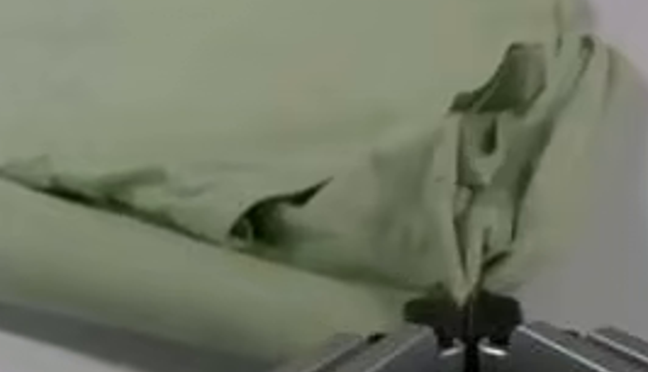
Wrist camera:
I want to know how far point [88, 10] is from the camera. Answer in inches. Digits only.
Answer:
17.5
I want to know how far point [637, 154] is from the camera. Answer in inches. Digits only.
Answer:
13.2
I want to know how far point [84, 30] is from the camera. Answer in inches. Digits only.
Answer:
16.9
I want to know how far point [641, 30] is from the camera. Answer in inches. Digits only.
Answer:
16.4
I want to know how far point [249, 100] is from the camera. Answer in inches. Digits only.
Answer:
14.6
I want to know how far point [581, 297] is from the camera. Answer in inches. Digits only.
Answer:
10.9
